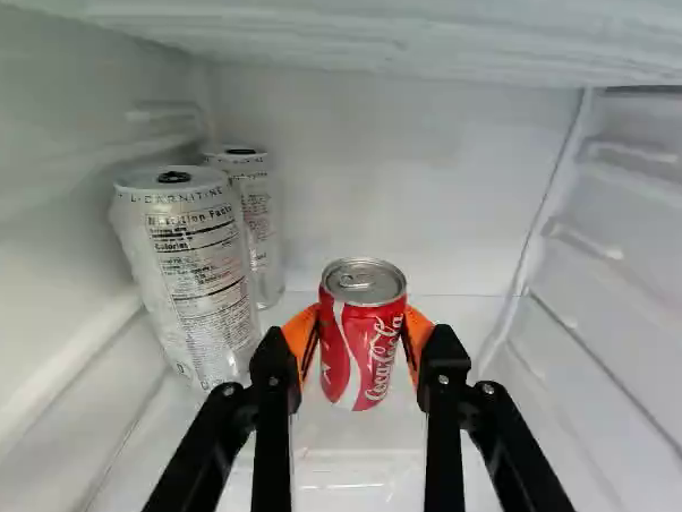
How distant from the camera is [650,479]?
173mm

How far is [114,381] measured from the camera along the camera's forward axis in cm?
18.0

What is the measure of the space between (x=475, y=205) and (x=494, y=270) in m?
0.093

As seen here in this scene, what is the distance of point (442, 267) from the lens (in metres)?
0.344

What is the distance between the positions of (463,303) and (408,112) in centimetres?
24.9

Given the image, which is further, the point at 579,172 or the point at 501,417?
the point at 579,172

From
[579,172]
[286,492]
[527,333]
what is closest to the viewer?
[286,492]

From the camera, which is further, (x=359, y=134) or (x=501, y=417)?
(x=359, y=134)

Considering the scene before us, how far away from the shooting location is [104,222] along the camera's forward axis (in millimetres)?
167

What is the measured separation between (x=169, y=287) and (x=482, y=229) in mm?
320

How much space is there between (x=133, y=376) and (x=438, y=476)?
0.211 m

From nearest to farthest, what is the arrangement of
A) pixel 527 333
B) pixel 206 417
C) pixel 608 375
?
pixel 206 417 → pixel 608 375 → pixel 527 333

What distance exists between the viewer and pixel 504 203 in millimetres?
308

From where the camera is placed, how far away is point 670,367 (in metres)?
0.174

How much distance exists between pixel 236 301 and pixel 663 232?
326mm

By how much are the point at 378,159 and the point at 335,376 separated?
0.718ft

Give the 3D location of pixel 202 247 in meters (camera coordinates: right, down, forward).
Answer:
(-0.076, -0.004, 0.155)

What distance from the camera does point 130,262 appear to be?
160mm

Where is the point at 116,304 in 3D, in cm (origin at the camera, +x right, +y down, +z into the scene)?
(-13.8, 3.0, 17.4)

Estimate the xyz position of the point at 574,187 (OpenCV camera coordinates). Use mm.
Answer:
(255, -75, 278)

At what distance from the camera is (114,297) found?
0.173 meters

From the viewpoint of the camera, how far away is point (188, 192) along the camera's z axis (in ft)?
0.479

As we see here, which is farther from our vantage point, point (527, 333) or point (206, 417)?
point (527, 333)
